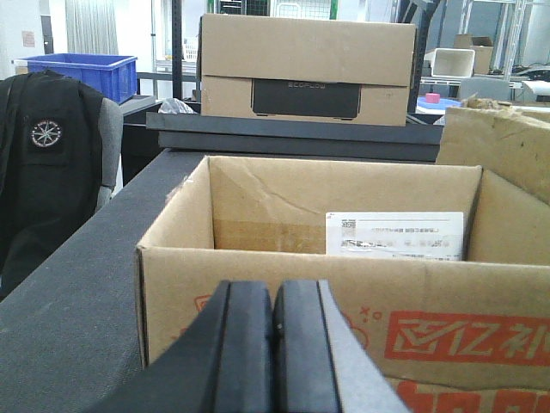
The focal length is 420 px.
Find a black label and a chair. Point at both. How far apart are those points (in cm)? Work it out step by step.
Black label: pixel (306, 100), depth: about 97.3 cm
Chair: pixel (47, 164), depth: about 104.5 cm
Difference in the image plane: about 64.4 cm
Depth difference = 104.5 - 97.3 = 7.2 cm
Total distance = sqrt(difference in the image plane^2 + depth difference^2) = sqrt(64.4^2 + 7.2^2) = 64.8 cm
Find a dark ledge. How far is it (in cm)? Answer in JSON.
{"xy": [292, 129], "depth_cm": 91.0}
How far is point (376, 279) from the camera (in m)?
0.200
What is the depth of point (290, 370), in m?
0.072
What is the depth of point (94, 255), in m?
0.496
